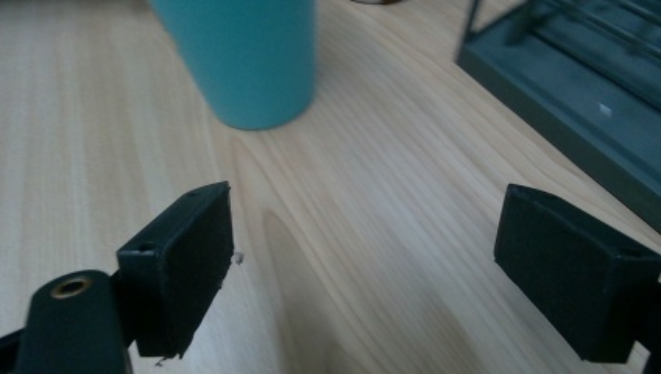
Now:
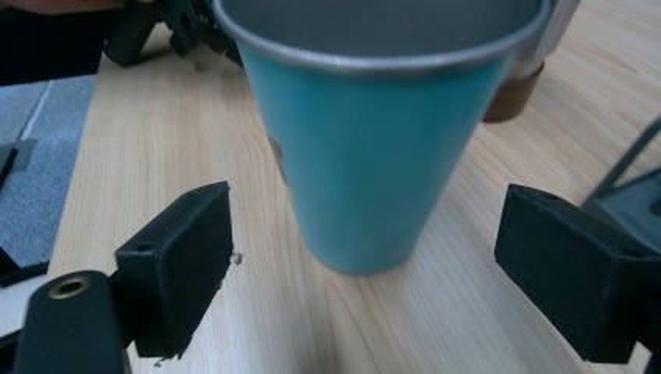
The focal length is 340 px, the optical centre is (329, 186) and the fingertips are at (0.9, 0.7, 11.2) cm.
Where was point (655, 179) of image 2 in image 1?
[509, 20]
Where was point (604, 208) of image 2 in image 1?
[472, 51]
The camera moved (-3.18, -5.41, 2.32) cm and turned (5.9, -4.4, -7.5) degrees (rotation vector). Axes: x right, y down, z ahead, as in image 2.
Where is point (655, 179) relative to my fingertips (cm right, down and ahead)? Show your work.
In image 1: (509, 20)
Lens distortion: small
Without the rotation = (509, 20) rotated by (-5.9, 4.4, 7.5) degrees = (554, 81)
Disparity in x = 554 - 655 = -101 px
Pixels from centre = 554 - 329 = 225 px
Depth = (focal length * move right - pixels from centre * move ahead) / disparity = (340 * (-3.18) - 225 * 2.32) / (-101) = (-1081.2 - 522) / (-101) = -1603.2 / (-101) = 15.9 cm
Right of the camera ~ 15.4 cm
Down from the camera ~ -0.3 cm
From the fingertips = (right, down, depth) - fingertips = (15.4, -0.3, 15.9) - (0.9, 0.7, 11.2) = (14.5, -1.0, 4.7) cm
Between the fingers? no
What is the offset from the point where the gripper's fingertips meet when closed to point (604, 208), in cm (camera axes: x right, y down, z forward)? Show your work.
In image 1: (472, 51)
Lens distortion: small
Without the rotation = (472, 51) rotated by (-5.9, 4.4, 7.5) degrees = (513, 107)
Disparity in y = 107 - 208 = -101 px
Pixels from centre = 107 - 186 = -79 px
Depth = (focal length * move down - pixels from centre * move ahead) / disparity = (340 * (-5.41) - (-79) * 2.32) / (-101) = (-1839.4 - (-183.28)) / (-101) = -1656.12 / (-101) = 16.4 cm
Right of the camera = (x - centre x) * depth / focal length = (604 - 329) * 16.4 / 340 = 13.3 cm
Down from the camera = (y - centre y) * depth / focal length = (208 - 186) * 16.4 / 340 = 1.1 cm
From the fingertips = (right, down, depth) - fingertips = (13.3, 1.1, 16.4) - (0.9, 0.7, 11.2) = (12.4, 0.4, 5.2) cm
Between the fingers? no
